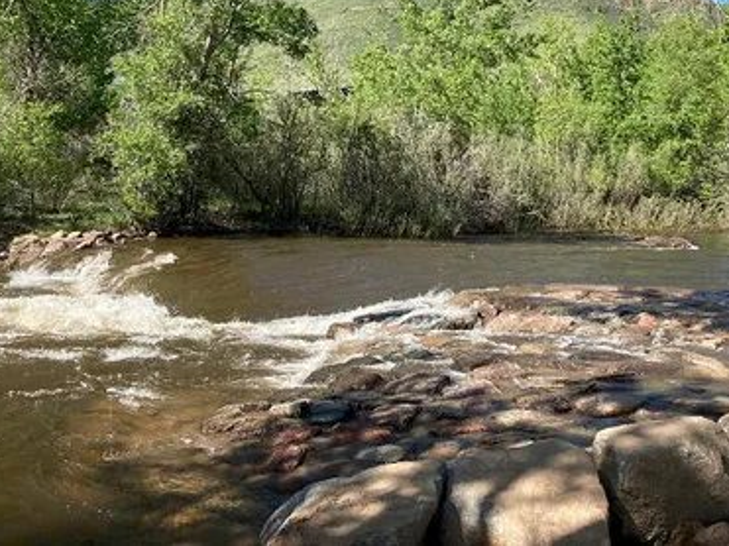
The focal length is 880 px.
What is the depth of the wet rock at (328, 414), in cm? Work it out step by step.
Edge pixels: (306, 411), (351, 411)
Actual size ~ 36.8 cm
Apparent size = 351 - 306 = 45 px
Distance = focal length * actual size / apparent size = 880 * 36.8 / 45 = 719.6 cm
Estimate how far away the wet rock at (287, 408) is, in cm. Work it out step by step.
Edge pixels: (268, 409), (309, 408)
Actual size ~ 33.7 cm
Apparent size = sqrt((309 - 268)**2 + (409 - 408)**2) = 41 px
Distance = focal length * actual size / apparent size = 880 * 33.7 / 41 = 723.3 cm
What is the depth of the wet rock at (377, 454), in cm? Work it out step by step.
Edge pixels: (355, 457), (405, 451)
Actual size ~ 36.1 cm
Apparent size = sqrt((405 - 355)**2 + (457 - 451)**2) = 50 px
Distance = focal length * actual size / apparent size = 880 * 36.1 / 50 = 635.4 cm
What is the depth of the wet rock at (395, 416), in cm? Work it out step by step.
Edge pixels: (375, 424), (420, 409)
Actual size ~ 37.8 cm
Apparent size = sqrt((420 - 375)**2 + (424 - 409)**2) = 47 px
Distance = focal length * actual size / apparent size = 880 * 37.8 / 47 = 707.7 cm
